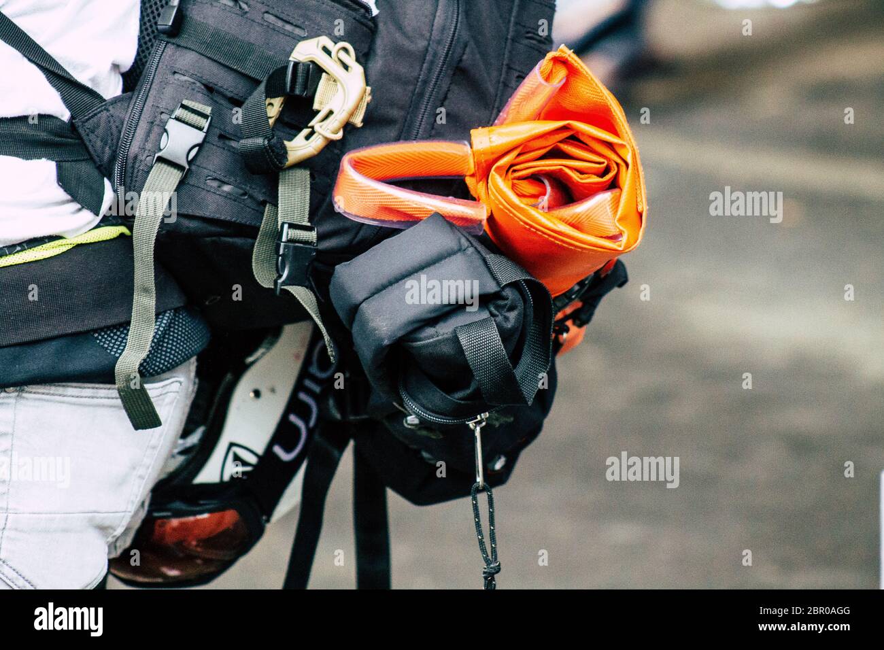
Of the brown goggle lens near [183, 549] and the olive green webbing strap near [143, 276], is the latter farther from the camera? no
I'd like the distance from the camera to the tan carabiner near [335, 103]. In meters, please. 0.986m
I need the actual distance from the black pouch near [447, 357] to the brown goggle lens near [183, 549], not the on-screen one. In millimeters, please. 353mm
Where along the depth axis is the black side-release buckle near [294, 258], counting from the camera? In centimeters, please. 97.4cm
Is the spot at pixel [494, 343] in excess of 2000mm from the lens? no
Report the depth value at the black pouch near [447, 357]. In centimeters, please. 94.4cm
